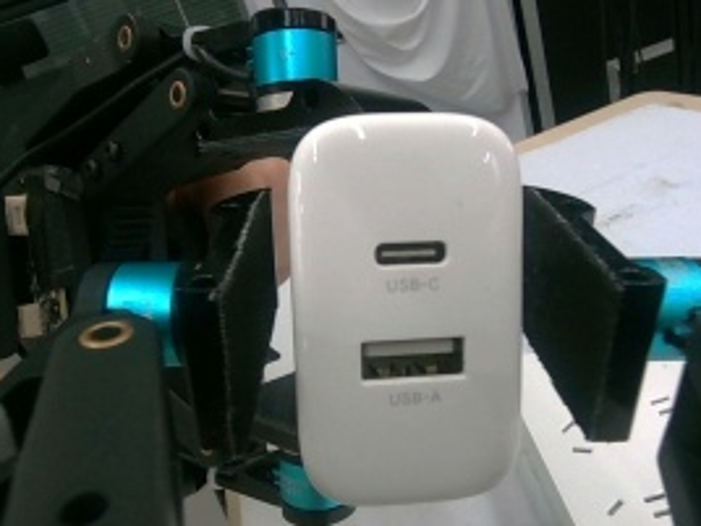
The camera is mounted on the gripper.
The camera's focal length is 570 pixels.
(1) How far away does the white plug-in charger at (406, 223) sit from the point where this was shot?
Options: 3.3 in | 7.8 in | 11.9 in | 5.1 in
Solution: 3.3 in
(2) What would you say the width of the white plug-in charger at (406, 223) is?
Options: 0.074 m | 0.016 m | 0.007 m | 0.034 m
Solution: 0.034 m
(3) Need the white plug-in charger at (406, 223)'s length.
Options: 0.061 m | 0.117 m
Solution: 0.061 m
